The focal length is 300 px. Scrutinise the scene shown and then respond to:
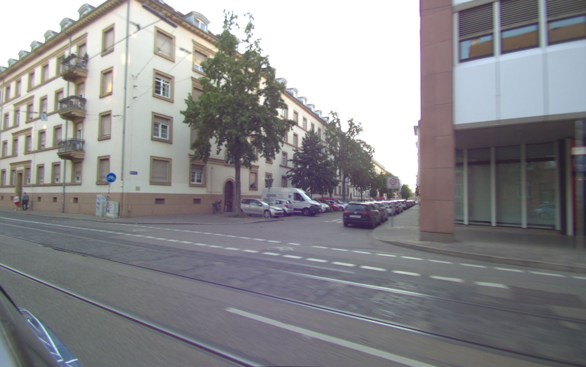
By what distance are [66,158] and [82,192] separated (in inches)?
140

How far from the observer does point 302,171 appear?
3685cm

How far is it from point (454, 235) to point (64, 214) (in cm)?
2811

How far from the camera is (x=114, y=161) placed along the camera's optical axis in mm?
21470

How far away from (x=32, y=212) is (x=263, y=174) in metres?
21.5

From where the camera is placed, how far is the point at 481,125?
10.0 metres

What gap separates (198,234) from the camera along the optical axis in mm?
12667

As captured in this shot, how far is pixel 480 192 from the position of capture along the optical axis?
14.2 meters

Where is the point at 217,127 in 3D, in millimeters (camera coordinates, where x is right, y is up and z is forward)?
(-4723, 3576, 20217)

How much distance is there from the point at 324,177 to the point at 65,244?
29.6 meters

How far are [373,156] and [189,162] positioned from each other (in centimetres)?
3595

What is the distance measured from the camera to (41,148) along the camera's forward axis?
2947cm

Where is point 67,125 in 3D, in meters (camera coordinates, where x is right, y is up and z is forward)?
(-18.76, 4.67, 25.89)

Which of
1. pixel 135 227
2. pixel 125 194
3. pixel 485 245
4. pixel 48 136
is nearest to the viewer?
pixel 485 245

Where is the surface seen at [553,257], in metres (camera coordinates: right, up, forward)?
(6.98, -1.90, 8.01)

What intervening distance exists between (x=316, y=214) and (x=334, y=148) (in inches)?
1022

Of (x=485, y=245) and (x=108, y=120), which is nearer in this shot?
(x=485, y=245)

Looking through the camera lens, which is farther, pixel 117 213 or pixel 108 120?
pixel 108 120

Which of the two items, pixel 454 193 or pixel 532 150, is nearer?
pixel 454 193

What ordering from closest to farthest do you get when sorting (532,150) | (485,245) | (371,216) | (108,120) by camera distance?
(485,245) < (532,150) < (371,216) < (108,120)

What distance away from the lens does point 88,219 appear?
19952mm

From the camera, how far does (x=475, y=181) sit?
47.1ft

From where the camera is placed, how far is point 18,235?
11.1m
